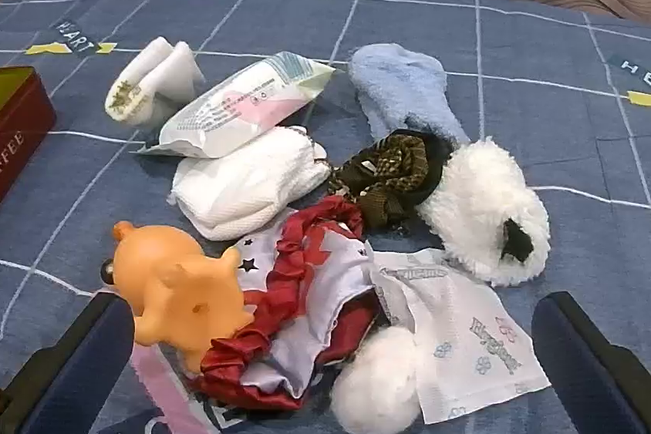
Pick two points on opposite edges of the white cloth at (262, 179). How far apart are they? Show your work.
Actual span ≈ 9.1 cm
Edge pixels: (180, 208), (326, 158)
Span in the image = √((326 - 180)² + (208 - 158)²) = 154 px
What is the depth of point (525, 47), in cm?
40.2
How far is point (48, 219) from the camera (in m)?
0.271
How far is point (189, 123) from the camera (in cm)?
26.4
